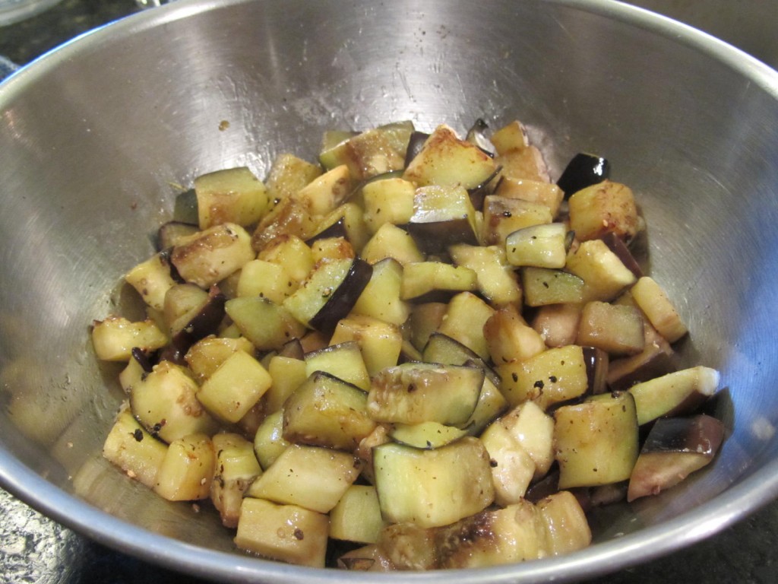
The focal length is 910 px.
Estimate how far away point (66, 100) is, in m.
0.29
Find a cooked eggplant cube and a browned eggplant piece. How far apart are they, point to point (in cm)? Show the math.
Cooked eggplant cube: pixel (431, 481), depth ≈ 22.2 cm
Browned eggplant piece: pixel (675, 453), depth ≈ 23.3 cm
Offset in the image plane ≈ 6.3 cm
Depth offset = 23.3 - 22.2 = 1.1 cm
Distance = sqrt(offset in the image plane^2 + depth offset^2) = sqrt(6.3^2 + 1.1^2) = 6.4 cm
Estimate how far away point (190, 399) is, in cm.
25.9
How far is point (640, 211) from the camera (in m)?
0.31
